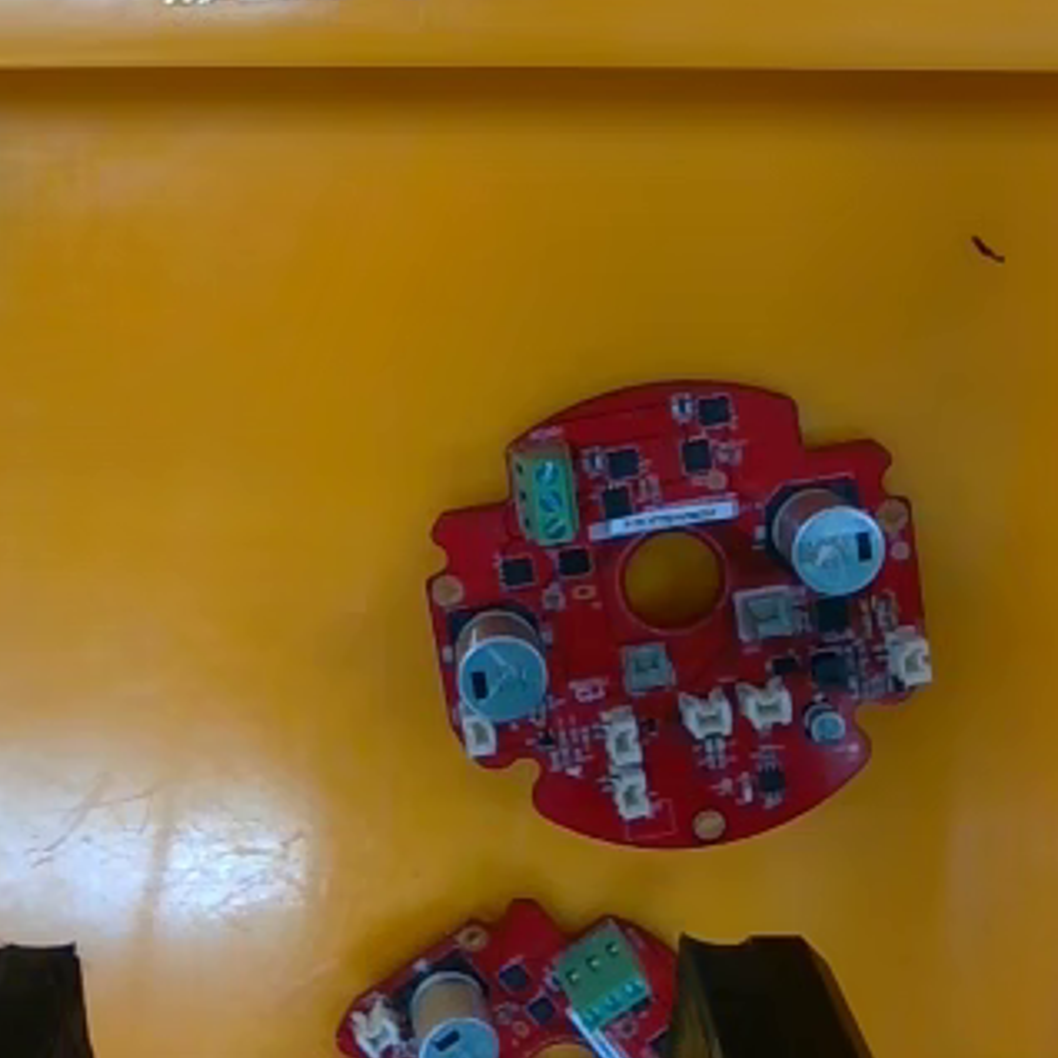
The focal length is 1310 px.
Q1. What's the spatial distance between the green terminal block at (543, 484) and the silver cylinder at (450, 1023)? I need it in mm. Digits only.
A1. 112

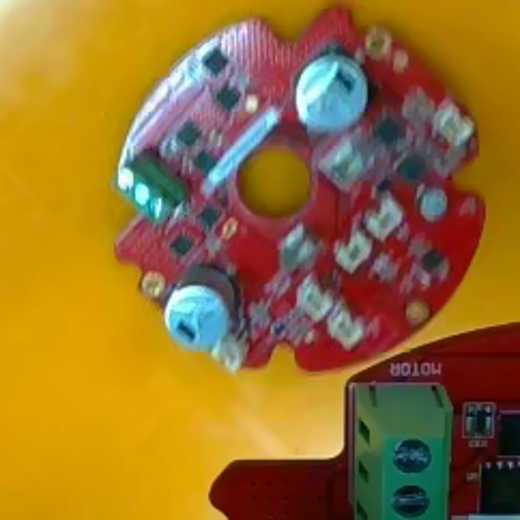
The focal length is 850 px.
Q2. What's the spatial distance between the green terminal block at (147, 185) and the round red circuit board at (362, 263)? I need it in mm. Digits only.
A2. 57

